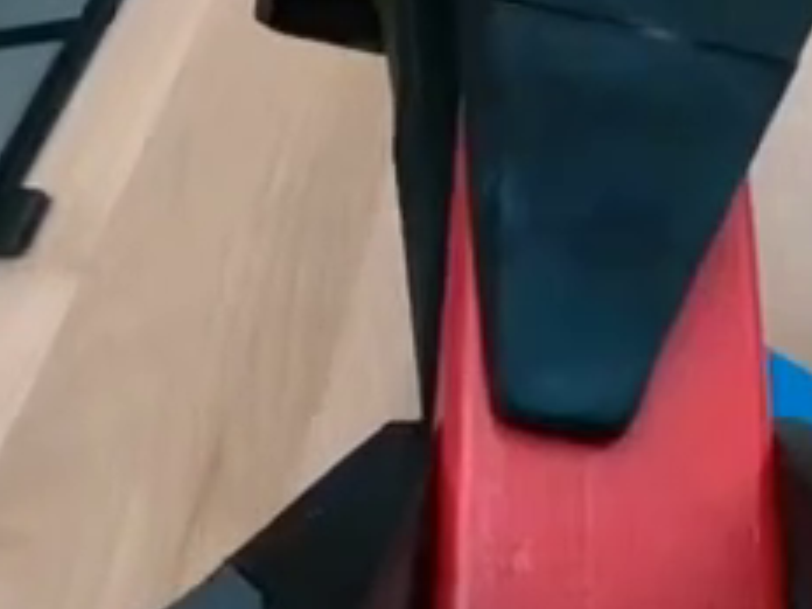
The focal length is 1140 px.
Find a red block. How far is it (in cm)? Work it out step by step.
Location: (607, 561)
Edges: (437, 440), (766, 453)
Apparent span = √((766 − 437)² + (453 − 440)²) = 329 px
Real span ≈ 2.8 cm
Depth = focal length × real span ÷ apparent span = 1140 × 2.8 ÷ 329 = 9.7 cm
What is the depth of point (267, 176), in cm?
34.9
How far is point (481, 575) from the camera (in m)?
0.09
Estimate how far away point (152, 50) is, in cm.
41.5
